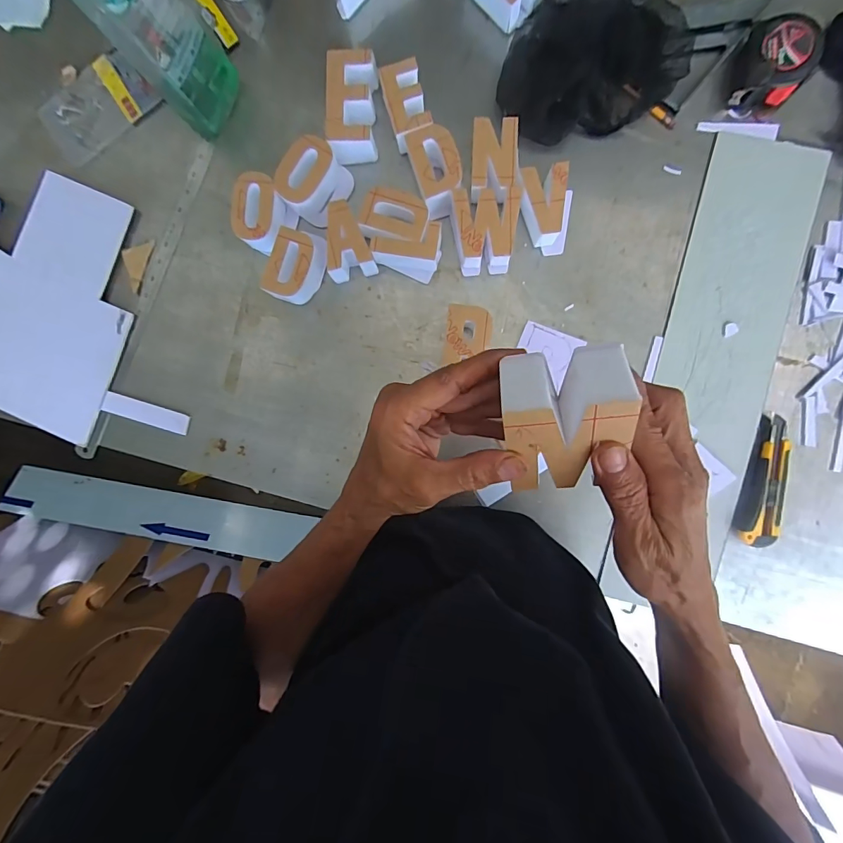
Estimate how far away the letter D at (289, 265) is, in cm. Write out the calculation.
Endpoints: (308, 232), (284, 301)
Real span ~ 9.3 cm
Apparent span = sqrt((308 - 284)**2 + (301 - 232)**2) = 73 px
Focal length ~ 420 px
Depth = focal length * real span / apparent span = 420 * 9.3 / 73 = 53.5 cm
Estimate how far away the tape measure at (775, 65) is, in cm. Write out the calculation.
Endpoints: (803, 14), (741, 117)
Real span ~ 14.5 cm
Apparent span = sqrt((803 - 741)**2 + (117 - 14)**2) = 120 px
Depth = focal length * real span / apparent span = 420 * 14.5 / 120 = 50.8 cm
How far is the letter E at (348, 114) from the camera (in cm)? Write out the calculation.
Endpoints: (351, 48), (350, 165)
Real span ~ 14.8 cm
Apparent span = sqrt((351 - 350)**2 + (165 - 48)**2) = 117 px
Depth = focal length * real span / apparent span = 420 * 14.8 / 117 = 53.1 cm
